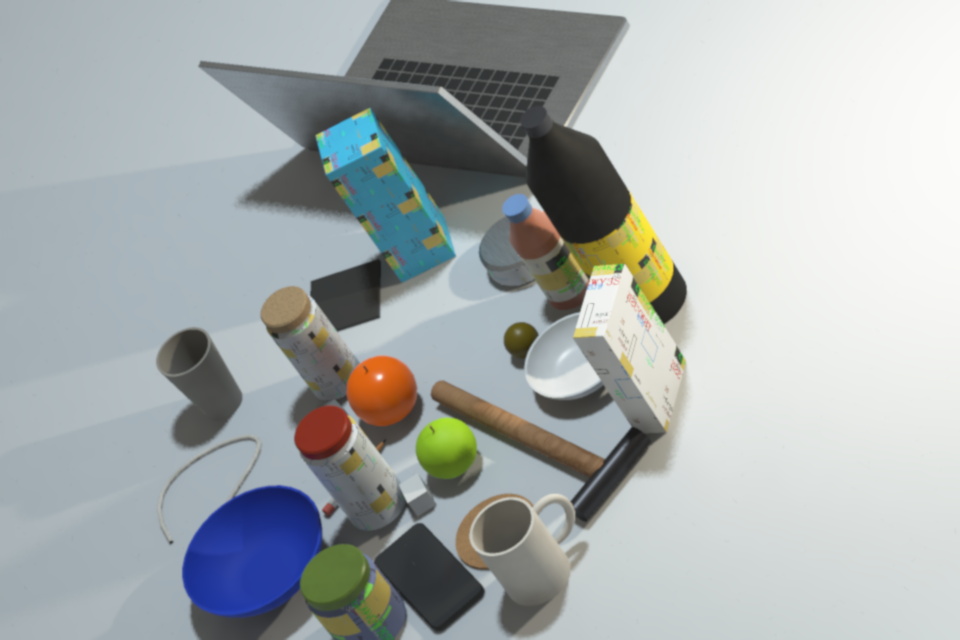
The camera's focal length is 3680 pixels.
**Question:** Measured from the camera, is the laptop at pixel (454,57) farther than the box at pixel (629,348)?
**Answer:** Yes

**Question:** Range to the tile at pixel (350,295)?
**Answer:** 4.21 metres

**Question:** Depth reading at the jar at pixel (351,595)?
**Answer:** 3.79 metres

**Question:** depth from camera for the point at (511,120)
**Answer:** 4.27 metres

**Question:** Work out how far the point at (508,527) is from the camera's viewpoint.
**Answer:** 3.82 metres

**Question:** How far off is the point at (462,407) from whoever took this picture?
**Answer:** 4.00 metres

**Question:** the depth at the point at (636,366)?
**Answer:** 3.82 metres

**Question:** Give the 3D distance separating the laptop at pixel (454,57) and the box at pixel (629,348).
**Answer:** 0.69 metres

